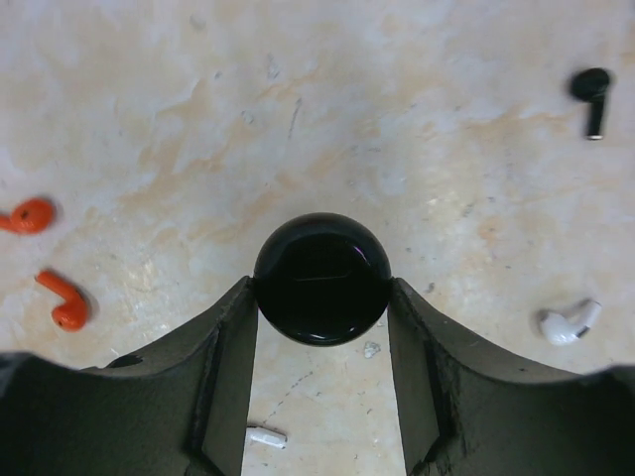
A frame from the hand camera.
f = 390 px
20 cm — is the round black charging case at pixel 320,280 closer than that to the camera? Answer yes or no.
yes

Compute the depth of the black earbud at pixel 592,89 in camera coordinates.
roughly 18.1 cm

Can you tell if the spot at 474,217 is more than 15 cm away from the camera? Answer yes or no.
yes

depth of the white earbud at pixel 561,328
roughly 19.1 cm

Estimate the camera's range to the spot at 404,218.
roughly 19.1 cm

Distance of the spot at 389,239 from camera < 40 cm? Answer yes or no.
yes

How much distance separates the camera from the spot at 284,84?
roughly 18.0 cm

